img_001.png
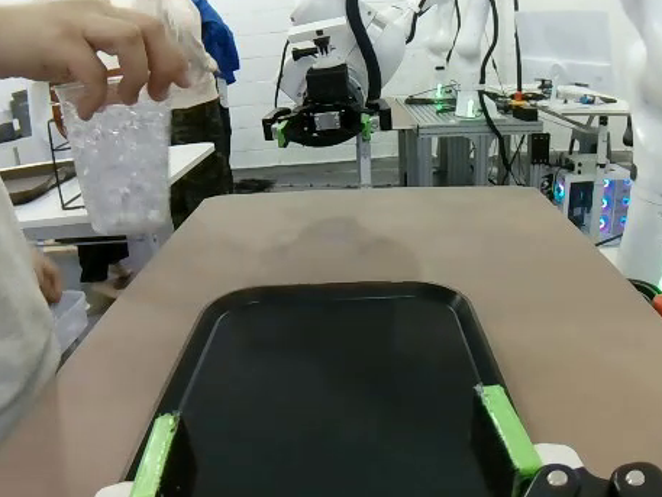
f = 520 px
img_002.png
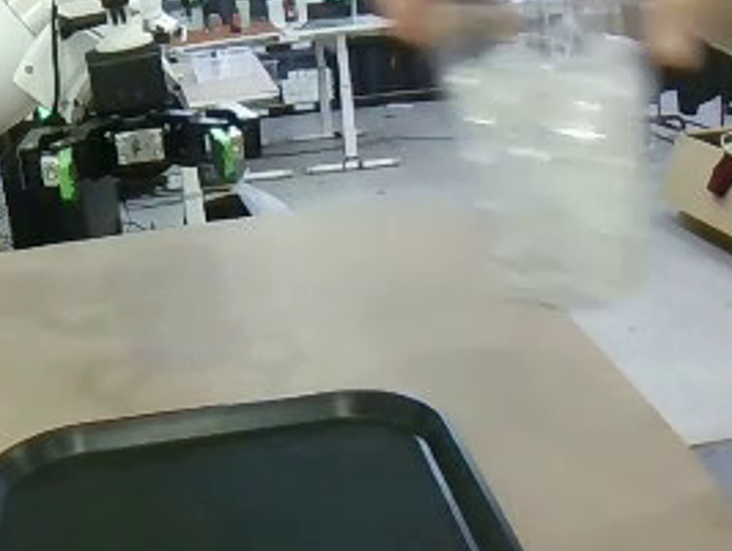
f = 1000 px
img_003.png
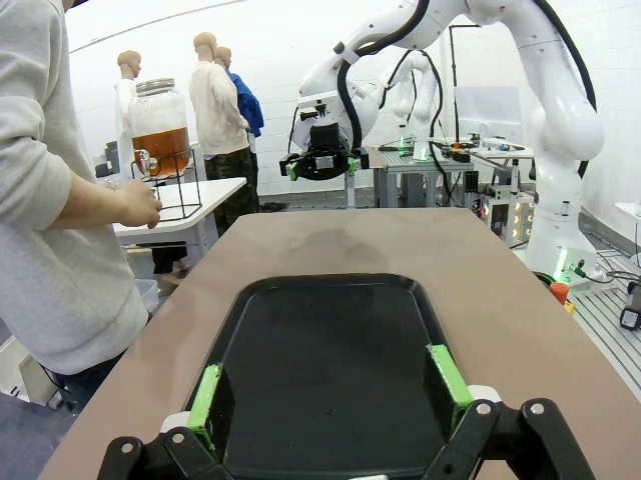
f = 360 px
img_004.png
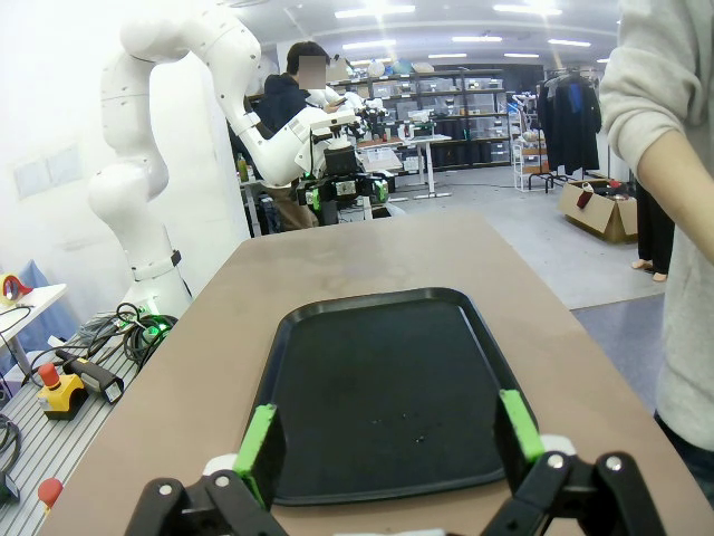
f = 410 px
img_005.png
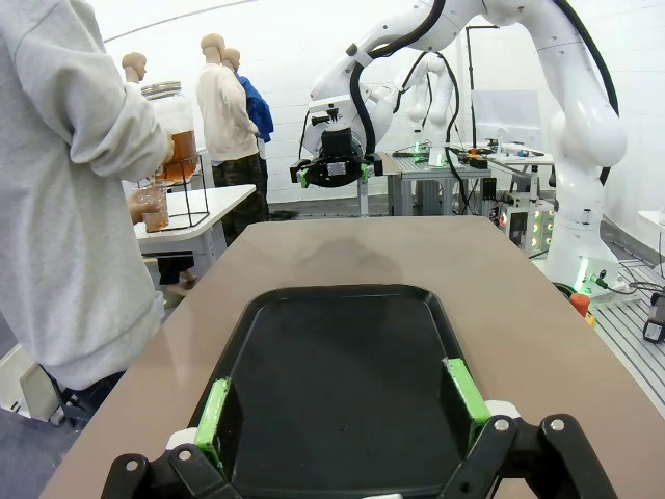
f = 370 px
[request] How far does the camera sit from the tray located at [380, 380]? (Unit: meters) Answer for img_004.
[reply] 0.43 metres
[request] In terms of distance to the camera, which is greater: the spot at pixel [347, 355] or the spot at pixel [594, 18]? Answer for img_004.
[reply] the spot at pixel [594, 18]
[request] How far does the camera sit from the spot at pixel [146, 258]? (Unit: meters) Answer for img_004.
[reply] 0.83 metres
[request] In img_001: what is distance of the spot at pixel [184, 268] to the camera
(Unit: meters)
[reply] 0.62 metres
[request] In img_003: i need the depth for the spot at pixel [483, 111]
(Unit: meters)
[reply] 2.26 metres
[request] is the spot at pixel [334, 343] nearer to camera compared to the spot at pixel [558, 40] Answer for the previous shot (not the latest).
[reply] yep
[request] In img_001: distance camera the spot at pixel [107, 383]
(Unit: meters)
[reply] 0.42 metres
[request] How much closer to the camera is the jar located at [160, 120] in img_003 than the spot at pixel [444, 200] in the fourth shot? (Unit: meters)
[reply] 3.86 metres
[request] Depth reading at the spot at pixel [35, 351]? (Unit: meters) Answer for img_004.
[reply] 1.78 metres
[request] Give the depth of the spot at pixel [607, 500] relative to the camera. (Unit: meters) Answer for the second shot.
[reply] 0.48 metres
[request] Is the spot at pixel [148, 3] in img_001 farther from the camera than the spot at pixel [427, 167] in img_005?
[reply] nope
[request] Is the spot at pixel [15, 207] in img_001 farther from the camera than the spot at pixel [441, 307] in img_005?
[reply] yep
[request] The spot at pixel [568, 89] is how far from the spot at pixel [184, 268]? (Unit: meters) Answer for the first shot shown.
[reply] 2.38 metres
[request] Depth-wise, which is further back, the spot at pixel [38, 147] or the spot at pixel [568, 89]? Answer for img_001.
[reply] the spot at pixel [38, 147]
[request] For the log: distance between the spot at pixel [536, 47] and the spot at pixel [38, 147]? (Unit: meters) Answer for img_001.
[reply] 3.23 metres
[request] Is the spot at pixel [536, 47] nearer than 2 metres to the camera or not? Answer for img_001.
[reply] nope
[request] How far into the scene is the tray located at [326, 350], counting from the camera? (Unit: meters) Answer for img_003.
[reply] 0.41 metres
